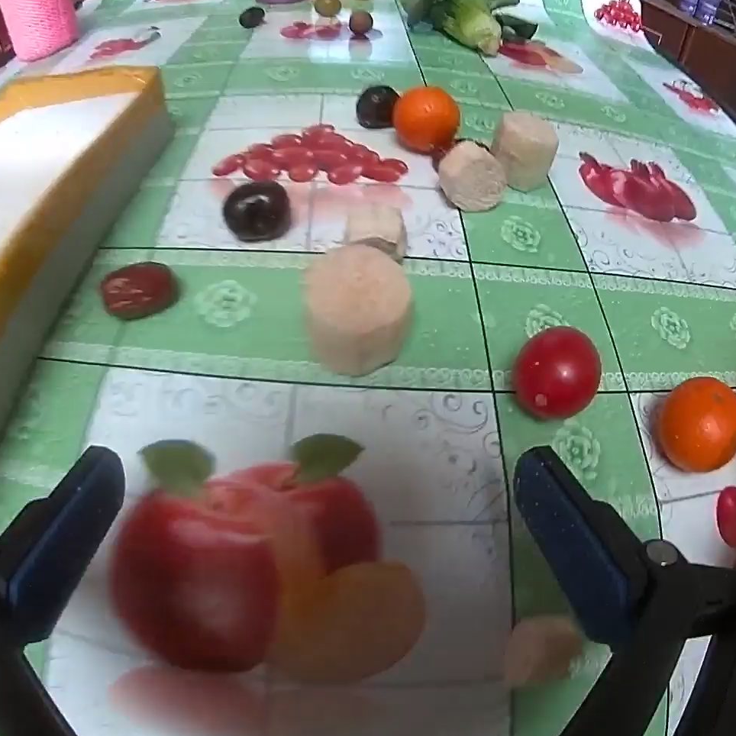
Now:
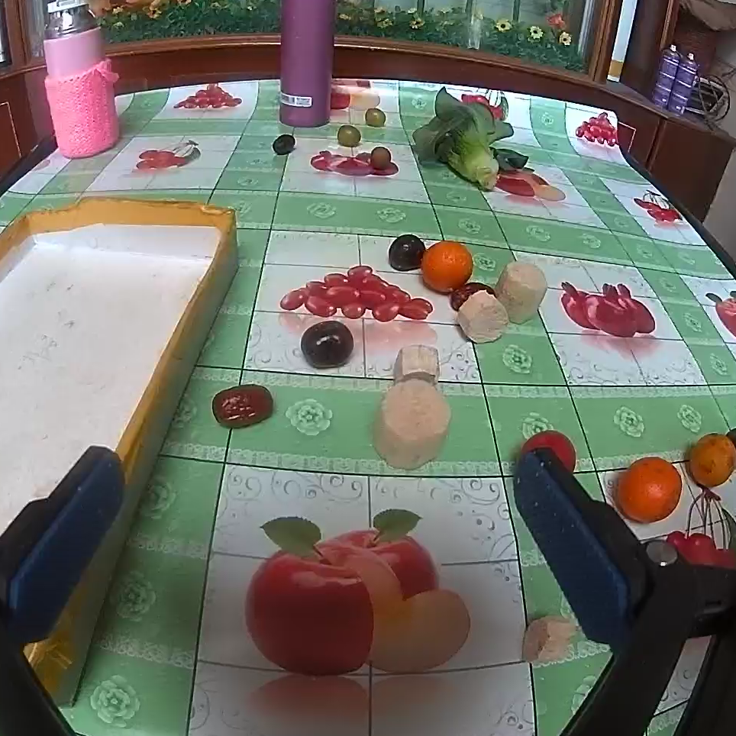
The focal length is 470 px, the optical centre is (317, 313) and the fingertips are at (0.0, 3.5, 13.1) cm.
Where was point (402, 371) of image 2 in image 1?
[350, 237]
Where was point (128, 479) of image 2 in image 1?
out of view
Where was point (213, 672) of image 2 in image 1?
[69, 646]
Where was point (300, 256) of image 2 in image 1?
[248, 119]
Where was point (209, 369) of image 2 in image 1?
[114, 250]
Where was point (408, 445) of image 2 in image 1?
[345, 339]
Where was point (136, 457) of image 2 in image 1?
out of view
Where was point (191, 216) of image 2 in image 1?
[115, 83]
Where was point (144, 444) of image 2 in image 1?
out of view
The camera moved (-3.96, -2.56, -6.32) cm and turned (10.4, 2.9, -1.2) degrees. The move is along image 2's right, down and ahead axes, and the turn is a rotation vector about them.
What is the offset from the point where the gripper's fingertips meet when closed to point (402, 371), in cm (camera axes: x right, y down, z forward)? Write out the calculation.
In image 1: (350, 237)
Lens distortion: small
Without the rotation = (350, 237) rotated by (-10.4, -2.9, 1.2) degrees = (327, 323)
Parallax in x = 327 - 402 = -75 px
Pixels from centre = 327 - 317 = 10 px
Depth = (focal length * move right - pixels from centre * move ahead) / parallax = (470 * (-3.96) - 10 * (-6.32)) / (-75) = (-1861.2 - (-63.2)) / (-75) = -1798 / (-75) = 24.0 cm
Right of the camera = (x - centre x) * depth / focal length = (402 - 317) * 24.0 / 470 = 4.3 cm
Down from the camera = (y - centre y) * depth / focal length = (371 - 313) * 24.0 / 470 = 3.0 cm
From the fingertips = (right, down, depth) - fingertips = (4.3, 3.0, 24.0) - (0.0, 3.5, 13.1) = (4.3, -0.5, 10.9) cm
Would the fingertips close on that exact spot? no
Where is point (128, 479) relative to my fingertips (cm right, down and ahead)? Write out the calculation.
In image 1: out of view, so can't triangulate
Depth by eye: about 15.8 cm
Right of the camera: about -7.1 cm
Down from the camera: about 6.2 cm
From the fingertips = (right, down, depth) - fingertips = (-7.1, 6.2, 15.8) - (0.0, 3.5, 13.1) = (-7.1, 2.7, 2.7) cm
Would the fingertips close on that exact spot? no
